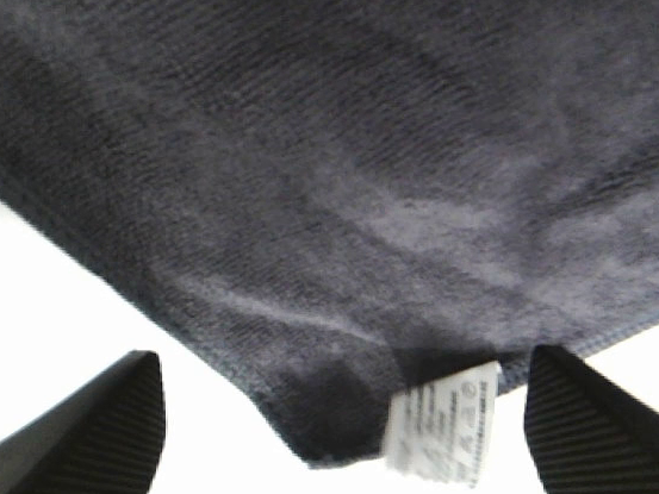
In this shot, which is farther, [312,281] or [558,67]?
[312,281]

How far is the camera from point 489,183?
0.118 m

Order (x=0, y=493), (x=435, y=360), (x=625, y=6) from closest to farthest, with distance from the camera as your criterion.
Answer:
(x=0, y=493) < (x=625, y=6) < (x=435, y=360)

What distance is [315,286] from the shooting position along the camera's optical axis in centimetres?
13.6

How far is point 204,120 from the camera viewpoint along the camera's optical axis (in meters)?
0.108

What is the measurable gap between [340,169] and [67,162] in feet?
0.169

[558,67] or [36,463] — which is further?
[558,67]

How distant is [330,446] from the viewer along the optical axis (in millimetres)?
169

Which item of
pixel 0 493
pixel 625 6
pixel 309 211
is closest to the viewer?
pixel 0 493

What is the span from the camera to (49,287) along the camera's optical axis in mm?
136

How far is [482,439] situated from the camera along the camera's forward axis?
0.139m

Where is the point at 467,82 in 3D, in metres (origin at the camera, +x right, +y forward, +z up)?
(0.024, 0.103, 0.029)

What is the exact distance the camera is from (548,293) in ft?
0.454

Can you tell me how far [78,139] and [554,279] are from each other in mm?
105

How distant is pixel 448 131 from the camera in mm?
109

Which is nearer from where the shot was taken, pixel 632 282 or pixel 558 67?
pixel 558 67

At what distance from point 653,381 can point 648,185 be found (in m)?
0.069

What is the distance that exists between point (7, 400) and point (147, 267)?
6.9 centimetres

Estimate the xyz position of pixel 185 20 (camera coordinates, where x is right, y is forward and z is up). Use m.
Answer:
(-0.023, 0.096, 0.037)

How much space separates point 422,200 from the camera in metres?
0.121

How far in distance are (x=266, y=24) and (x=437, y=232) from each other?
0.056 metres

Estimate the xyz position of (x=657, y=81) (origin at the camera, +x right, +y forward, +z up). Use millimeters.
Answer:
(58, 104, 30)

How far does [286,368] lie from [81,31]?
0.091 m
